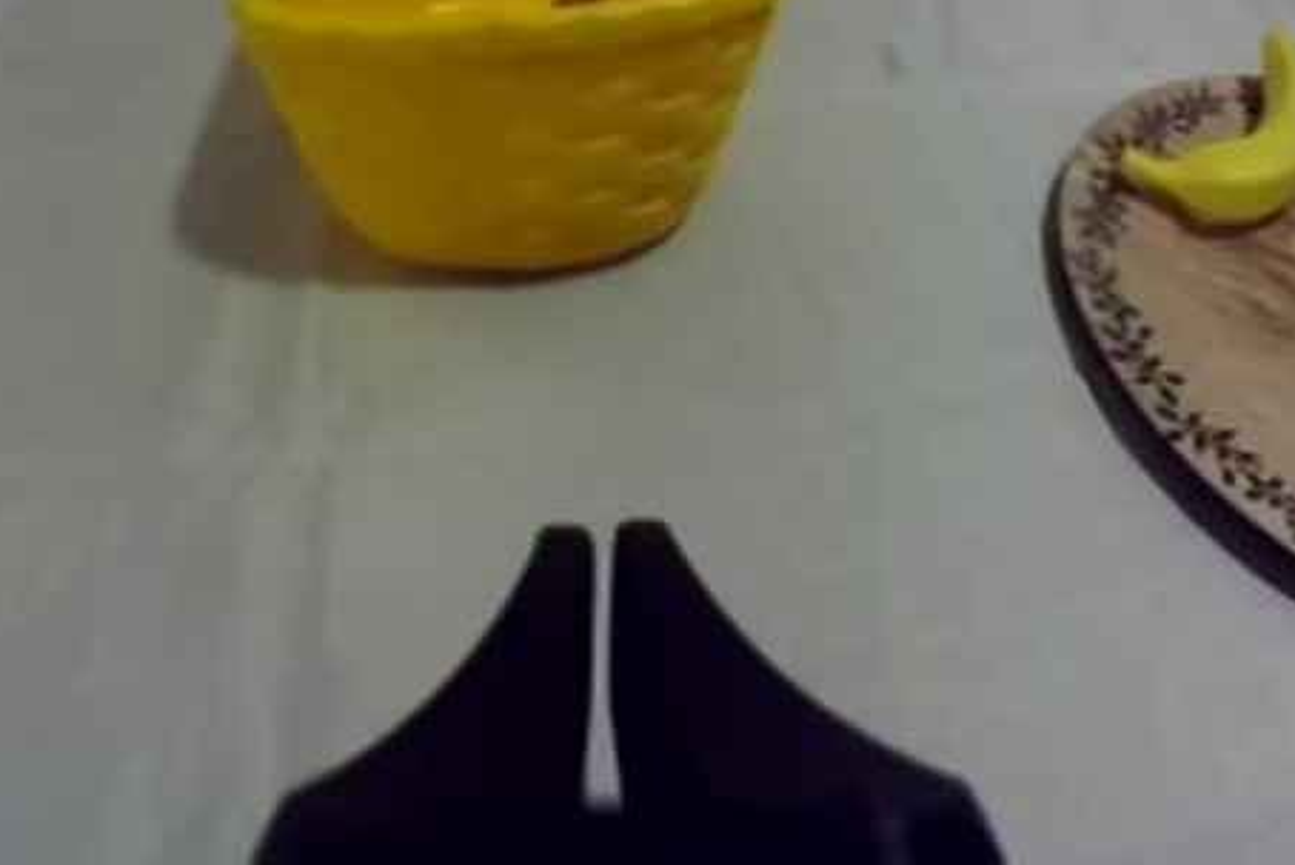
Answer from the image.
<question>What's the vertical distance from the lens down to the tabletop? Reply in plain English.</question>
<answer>The lens's height over the tabletop is 27.6 cm.</answer>
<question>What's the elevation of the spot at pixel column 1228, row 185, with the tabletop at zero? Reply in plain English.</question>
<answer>The spot at pixel column 1228, row 185 is 2.6 cm above the tabletop.</answer>
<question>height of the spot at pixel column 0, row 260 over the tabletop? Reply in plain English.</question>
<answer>The spot at pixel column 0, row 260 is 0.0 cm above the tabletop.</answer>
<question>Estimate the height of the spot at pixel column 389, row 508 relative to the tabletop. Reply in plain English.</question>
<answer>Relative to the tabletop, the height of the spot at pixel column 389, row 508 is 0.0 cm.</answer>
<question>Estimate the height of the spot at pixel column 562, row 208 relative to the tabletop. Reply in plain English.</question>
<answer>Measured up from the tabletop, the spot at pixel column 562, row 208 is at 3.5 cm.</answer>
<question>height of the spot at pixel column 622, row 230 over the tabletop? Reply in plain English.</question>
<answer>Measured up from the tabletop, the spot at pixel column 622, row 230 is at 1.7 cm.</answer>
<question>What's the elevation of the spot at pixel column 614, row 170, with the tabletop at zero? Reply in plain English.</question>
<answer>The spot at pixel column 614, row 170 is 4.8 cm above the tabletop.</answer>
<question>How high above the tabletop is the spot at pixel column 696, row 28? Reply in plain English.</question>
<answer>Measured up from the tabletop, the spot at pixel column 696, row 28 is at 10.2 cm.</answer>
